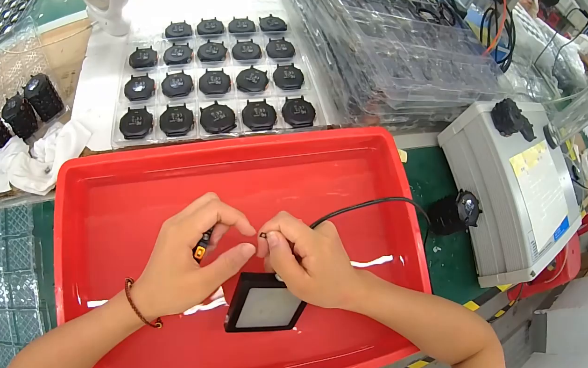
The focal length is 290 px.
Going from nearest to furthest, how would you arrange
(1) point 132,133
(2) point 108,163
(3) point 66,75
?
(2) point 108,163
(1) point 132,133
(3) point 66,75

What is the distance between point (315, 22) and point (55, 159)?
0.461 m

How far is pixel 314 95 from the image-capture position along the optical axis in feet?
1.396

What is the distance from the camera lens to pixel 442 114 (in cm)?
40.4

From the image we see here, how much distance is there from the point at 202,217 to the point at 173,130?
0.620 feet

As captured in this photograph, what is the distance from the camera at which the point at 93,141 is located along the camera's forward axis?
1.091 ft

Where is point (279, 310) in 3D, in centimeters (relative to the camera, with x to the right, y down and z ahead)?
(-1.1, 13.2, 28.1)

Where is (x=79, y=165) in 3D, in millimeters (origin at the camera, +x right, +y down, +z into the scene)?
(-258, -23, 279)

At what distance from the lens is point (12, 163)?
27.1cm

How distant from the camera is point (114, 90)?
37.7cm

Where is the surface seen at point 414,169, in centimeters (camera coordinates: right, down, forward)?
(20.9, -2.4, 46.4)

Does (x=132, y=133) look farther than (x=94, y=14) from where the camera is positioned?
No

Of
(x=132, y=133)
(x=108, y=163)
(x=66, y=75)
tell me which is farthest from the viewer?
(x=66, y=75)

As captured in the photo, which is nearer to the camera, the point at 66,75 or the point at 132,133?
the point at 132,133

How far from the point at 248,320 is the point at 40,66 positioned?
60.1 centimetres

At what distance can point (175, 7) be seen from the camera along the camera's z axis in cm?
45.3

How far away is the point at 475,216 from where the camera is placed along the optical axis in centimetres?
36.0

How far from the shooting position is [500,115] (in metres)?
0.340

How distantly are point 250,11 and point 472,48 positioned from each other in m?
0.441

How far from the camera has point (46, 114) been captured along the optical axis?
32.2 centimetres

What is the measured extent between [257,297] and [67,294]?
21.6cm

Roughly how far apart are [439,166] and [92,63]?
0.643 metres
